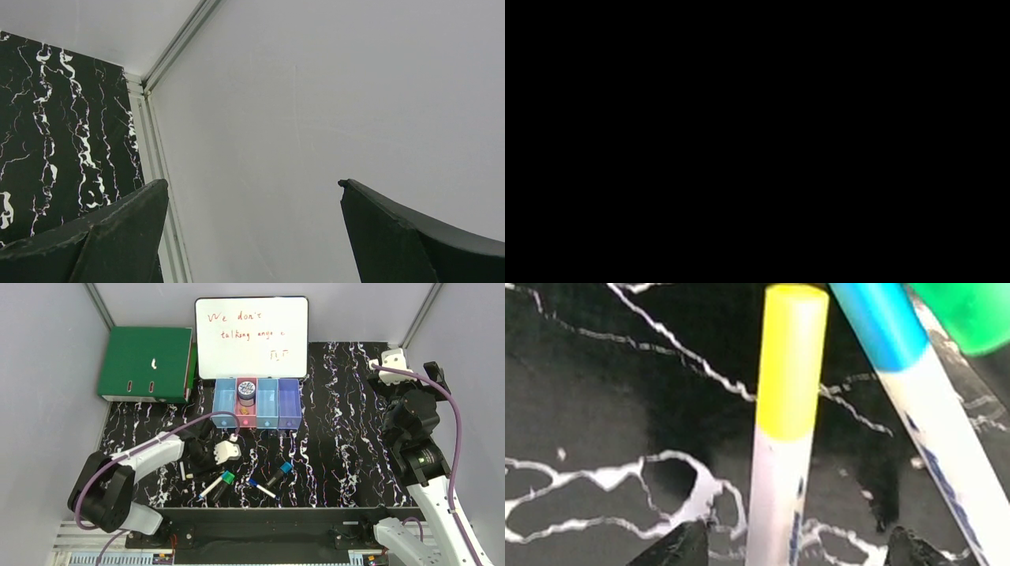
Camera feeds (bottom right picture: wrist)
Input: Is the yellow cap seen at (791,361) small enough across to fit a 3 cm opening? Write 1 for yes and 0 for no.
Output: 1
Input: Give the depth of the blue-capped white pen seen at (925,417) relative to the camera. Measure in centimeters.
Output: 13.2
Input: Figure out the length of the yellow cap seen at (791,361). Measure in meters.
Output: 0.032
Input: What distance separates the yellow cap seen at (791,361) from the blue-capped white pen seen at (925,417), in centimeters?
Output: 3.1
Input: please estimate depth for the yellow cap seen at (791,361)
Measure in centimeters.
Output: 12.2
